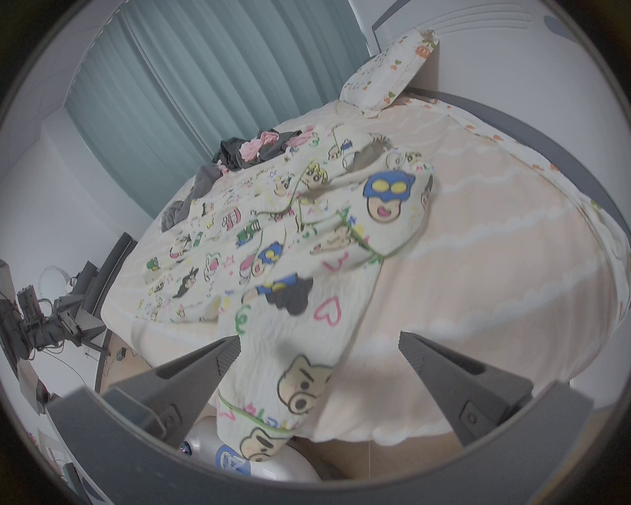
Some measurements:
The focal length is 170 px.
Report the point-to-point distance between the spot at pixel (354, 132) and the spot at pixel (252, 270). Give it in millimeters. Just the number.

249

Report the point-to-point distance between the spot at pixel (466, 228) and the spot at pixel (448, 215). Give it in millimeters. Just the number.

24

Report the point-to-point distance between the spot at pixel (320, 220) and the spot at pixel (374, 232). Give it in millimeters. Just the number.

61

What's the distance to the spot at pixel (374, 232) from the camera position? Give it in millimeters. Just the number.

143

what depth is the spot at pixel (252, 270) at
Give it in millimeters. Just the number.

194

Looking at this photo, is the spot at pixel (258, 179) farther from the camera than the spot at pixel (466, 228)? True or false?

true

